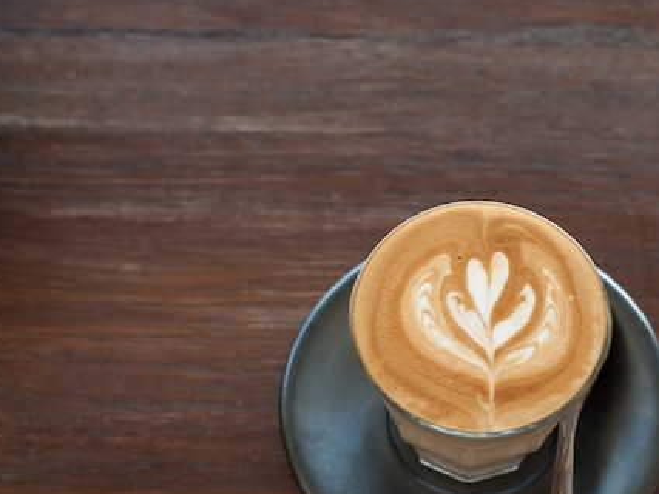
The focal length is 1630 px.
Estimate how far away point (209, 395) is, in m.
0.60
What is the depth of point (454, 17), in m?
0.67
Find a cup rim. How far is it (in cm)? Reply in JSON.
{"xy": [500, 431], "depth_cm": 52.2}
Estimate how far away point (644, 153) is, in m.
0.65
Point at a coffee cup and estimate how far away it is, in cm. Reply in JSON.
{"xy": [479, 334], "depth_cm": 53.8}
